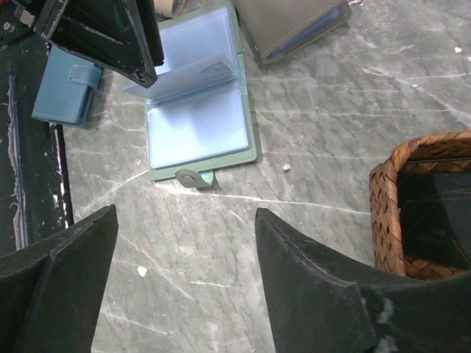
(1) For alignment with the sage-green square bifold card holder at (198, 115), what lateral step should the arm take?
Solution: 0.007 metres to the right
(2) Which of the leather wallet at (287, 23) and the woven basket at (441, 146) has the smaller distance to the fingertips?
Solution: the woven basket
(3) I'd like the distance from the camera to the sage-green square bifold card holder.
Solution: roughly 0.290 metres
